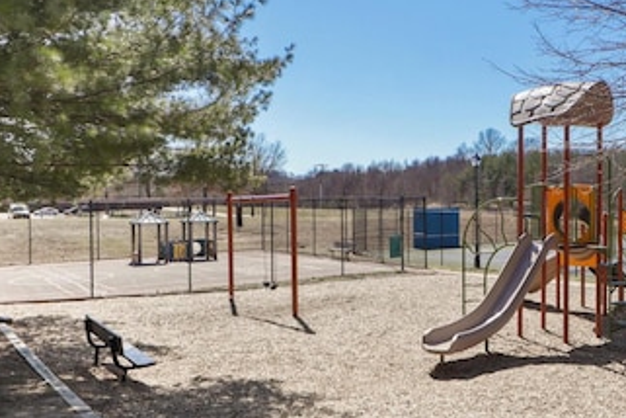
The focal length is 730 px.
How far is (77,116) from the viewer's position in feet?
24.7

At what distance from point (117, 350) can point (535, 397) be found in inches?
176

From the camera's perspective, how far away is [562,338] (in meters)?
10.1

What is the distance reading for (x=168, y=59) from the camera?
825cm

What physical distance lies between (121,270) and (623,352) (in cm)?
2018

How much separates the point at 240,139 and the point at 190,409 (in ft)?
12.9

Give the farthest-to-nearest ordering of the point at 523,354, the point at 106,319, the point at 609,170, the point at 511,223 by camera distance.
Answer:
the point at 511,223 → the point at 106,319 → the point at 523,354 → the point at 609,170

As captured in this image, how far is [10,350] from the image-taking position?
10.0 m

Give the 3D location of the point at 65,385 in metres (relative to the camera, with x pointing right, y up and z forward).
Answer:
(-2.51, -1.81, 7.91)

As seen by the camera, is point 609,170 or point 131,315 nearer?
point 609,170

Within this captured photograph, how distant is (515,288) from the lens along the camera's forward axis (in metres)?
9.74

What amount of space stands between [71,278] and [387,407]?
18.4m

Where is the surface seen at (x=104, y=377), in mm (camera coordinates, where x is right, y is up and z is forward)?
(-2265, -1859, 8427)

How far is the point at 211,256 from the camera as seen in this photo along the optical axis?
3050 cm

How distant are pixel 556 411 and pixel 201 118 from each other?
5458 millimetres

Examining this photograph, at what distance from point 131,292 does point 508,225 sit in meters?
31.5

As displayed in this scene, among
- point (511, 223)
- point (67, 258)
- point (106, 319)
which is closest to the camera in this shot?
point (106, 319)

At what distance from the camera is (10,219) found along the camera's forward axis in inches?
2532

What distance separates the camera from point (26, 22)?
5494 mm

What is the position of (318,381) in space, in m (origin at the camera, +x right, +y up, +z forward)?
(0.08, -1.90, 8.09)

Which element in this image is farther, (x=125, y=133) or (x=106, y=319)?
(x=106, y=319)

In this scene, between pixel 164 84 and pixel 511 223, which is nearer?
pixel 164 84

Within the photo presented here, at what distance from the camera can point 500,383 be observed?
7717 millimetres
